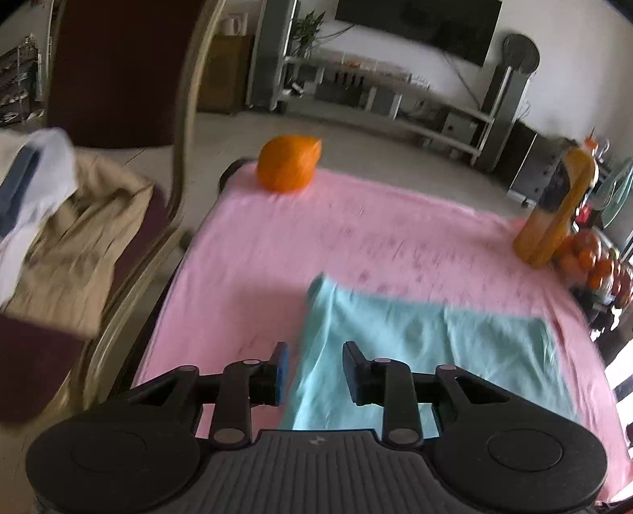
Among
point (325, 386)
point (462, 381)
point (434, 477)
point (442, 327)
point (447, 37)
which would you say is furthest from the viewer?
point (447, 37)

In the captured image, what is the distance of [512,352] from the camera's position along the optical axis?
12.11 inches

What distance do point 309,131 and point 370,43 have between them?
0.880 meters

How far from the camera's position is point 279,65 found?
1818 mm

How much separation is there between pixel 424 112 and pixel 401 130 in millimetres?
246

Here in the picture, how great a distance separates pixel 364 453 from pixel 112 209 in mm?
339

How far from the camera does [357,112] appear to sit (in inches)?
78.58

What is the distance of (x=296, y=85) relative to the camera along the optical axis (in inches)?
77.81

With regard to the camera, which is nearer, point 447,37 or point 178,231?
point 178,231

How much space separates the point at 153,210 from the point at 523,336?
1.669ft

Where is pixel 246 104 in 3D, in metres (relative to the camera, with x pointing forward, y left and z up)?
(2.044, 0.531, 1.175)

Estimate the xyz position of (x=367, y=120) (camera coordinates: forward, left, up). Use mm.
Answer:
(2132, -388, 1066)

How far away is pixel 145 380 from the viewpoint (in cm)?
21.3

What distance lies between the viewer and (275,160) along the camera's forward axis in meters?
0.430

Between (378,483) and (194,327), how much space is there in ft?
0.854

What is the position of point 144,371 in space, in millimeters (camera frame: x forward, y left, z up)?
(220, 154, -98)

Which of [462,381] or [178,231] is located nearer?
[462,381]

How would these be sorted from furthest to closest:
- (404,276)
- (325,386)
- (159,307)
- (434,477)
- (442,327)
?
(404,276), (442,327), (159,307), (325,386), (434,477)

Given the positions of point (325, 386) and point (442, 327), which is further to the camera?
point (442, 327)

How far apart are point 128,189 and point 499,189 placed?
2.403 meters

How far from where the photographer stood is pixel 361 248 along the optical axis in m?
0.407

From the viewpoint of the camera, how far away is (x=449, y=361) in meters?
0.286

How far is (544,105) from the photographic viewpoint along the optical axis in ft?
5.736
